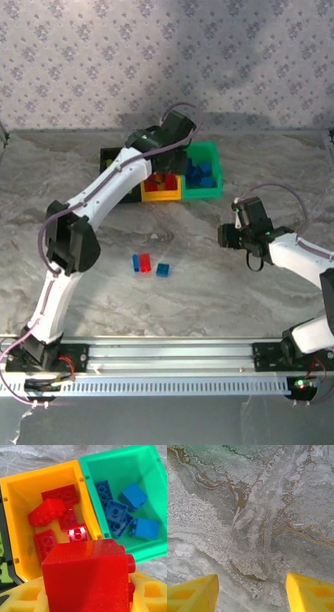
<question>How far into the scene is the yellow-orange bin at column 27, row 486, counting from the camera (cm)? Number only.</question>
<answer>22.3</answer>
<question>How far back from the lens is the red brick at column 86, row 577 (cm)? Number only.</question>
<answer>6.2</answer>
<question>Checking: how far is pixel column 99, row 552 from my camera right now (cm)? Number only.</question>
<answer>6.7</answer>
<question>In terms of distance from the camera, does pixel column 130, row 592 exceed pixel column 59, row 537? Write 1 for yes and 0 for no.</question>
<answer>0</answer>
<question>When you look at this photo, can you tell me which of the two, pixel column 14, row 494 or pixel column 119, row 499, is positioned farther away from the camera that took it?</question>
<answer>pixel column 119, row 499</answer>
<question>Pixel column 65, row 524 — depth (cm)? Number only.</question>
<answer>24.4</answer>
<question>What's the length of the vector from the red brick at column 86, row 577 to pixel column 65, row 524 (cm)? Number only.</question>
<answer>18.7</answer>
